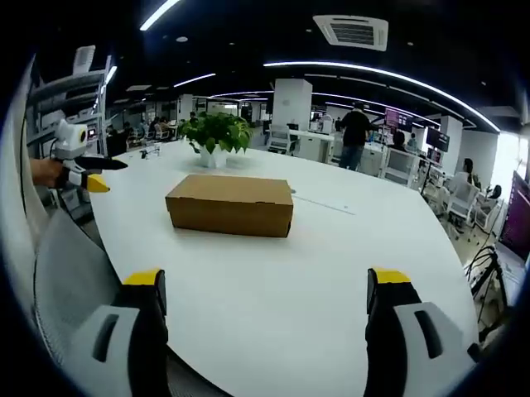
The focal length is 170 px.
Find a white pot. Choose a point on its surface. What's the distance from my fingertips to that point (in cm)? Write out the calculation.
Where the fingertips would meet: at (280, 266), depth ≈ 12.8 cm
White pot: at (216, 160), depth ≈ 86.0 cm
Forward = object depth - fingertip depth = 86.0 - 12.8 = 73.2 cm
Right of the fingertips ≈ -26.2 cm
Down from the fingertips ≈ -23.3 cm
Total distance = √(forward² + right² + down²) = √(73.2² + (-26.2)² + (-23.3)²) = 81.2 cm
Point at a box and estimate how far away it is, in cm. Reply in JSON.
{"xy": [207, 203], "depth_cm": 36.8}
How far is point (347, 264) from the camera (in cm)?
32.5
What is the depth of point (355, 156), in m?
2.549
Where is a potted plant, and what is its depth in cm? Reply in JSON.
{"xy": [219, 132], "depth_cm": 76.6}
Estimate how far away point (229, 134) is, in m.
0.792
